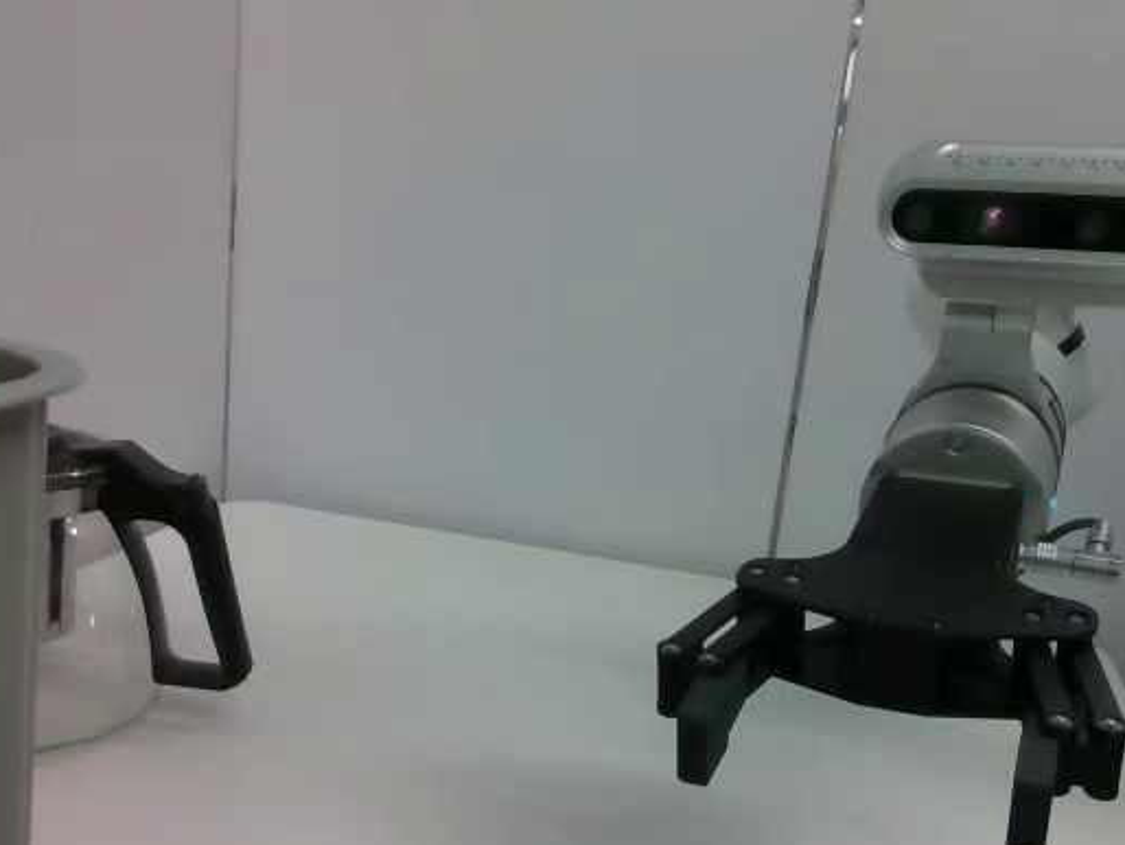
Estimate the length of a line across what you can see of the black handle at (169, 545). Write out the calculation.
Real span ≈ 10.9 cm
Edges: (135, 444), (219, 689)
Apparent span = √((219 − 135)² + (689 − 444)²) = 259 px
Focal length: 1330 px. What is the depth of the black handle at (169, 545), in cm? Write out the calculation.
Distance from the camera = focal length × real span ÷ apparent span = 1330 × 10.9 ÷ 259 = 56.0 cm
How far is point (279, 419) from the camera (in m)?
0.93
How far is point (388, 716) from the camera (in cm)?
61.1
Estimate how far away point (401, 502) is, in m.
0.94
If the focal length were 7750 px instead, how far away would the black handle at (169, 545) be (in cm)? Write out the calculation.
Distance from the camera = focal length × real span ÷ apparent span = 7750 × 10.9 ÷ 259 = 326.2 cm
